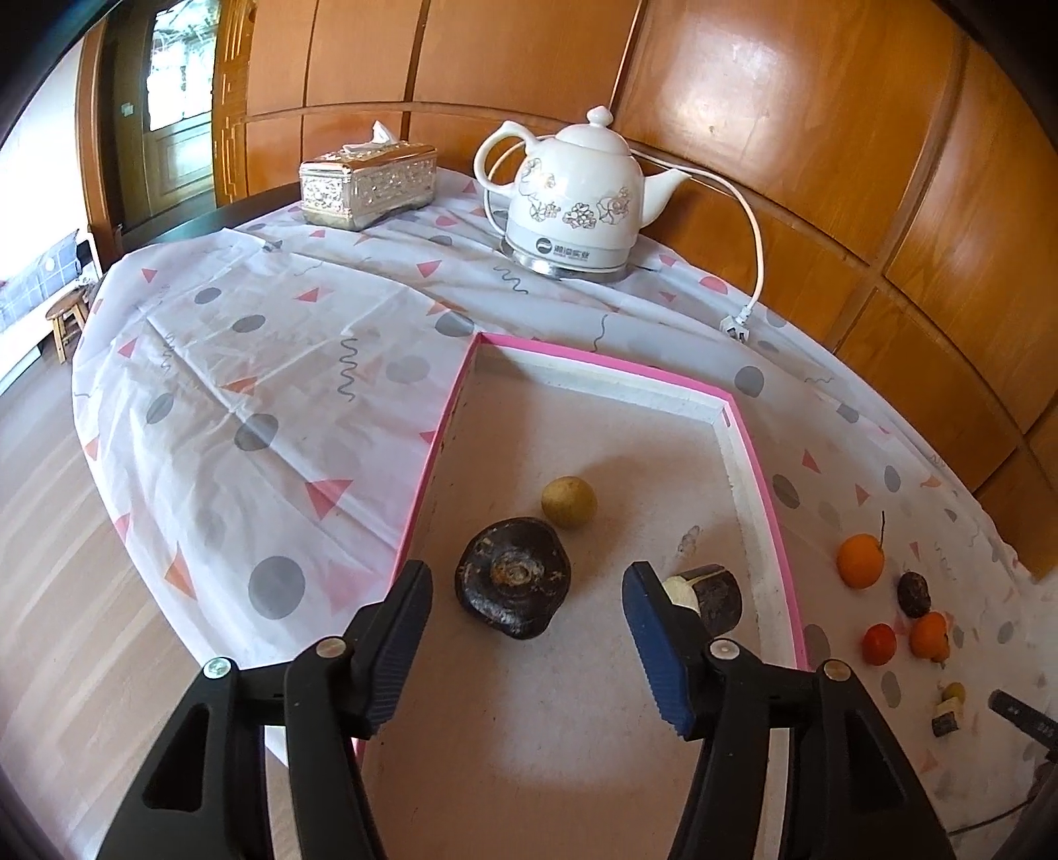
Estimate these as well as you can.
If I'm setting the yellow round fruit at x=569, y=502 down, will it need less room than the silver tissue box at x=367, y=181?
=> yes
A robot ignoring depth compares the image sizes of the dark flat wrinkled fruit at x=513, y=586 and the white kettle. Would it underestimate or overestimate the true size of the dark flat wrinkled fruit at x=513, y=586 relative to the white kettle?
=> overestimate
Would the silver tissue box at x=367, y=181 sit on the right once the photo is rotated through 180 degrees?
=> yes
